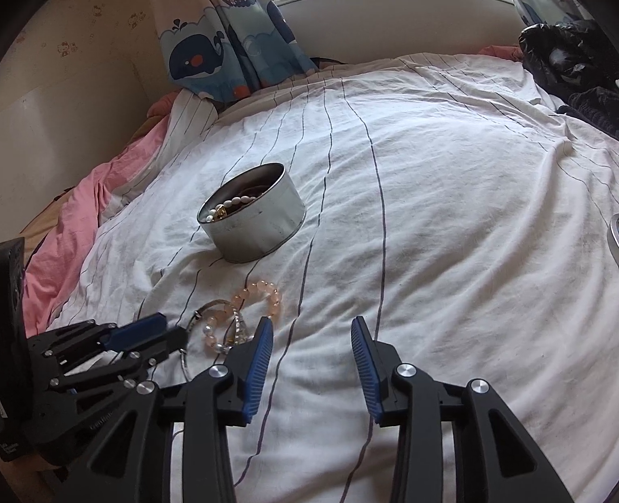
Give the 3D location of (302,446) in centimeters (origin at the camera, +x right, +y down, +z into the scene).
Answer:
(-0.4, 9.4, 9.4)

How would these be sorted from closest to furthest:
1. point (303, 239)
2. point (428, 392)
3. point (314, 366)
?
point (428, 392) → point (314, 366) → point (303, 239)

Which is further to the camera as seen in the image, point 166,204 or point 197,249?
point 166,204

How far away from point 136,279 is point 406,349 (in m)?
0.264

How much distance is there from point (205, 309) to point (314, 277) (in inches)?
3.63

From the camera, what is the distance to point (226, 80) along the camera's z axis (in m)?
0.750

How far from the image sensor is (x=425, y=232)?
15.4 centimetres

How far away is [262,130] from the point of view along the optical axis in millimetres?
537

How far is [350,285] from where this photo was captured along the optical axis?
6.09 inches

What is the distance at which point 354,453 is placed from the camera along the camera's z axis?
3.24 inches

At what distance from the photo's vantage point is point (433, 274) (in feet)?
0.455

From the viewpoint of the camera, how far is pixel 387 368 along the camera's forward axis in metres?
0.079

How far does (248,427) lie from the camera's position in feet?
0.361

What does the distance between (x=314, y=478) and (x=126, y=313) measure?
0.227 meters

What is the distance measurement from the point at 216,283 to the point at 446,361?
17.7cm

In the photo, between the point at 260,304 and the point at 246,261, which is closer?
the point at 260,304

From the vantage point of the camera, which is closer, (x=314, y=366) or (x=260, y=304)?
(x=314, y=366)

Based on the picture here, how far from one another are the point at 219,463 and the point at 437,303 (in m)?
0.130

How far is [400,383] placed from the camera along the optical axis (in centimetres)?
7.0

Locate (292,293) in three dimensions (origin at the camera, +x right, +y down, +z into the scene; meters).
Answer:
(-0.011, 0.028, 0.166)

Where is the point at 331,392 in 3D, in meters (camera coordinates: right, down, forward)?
(0.011, 0.073, 0.115)

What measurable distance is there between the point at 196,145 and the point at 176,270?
0.596 meters

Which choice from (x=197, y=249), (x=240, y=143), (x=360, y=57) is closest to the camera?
(x=197, y=249)
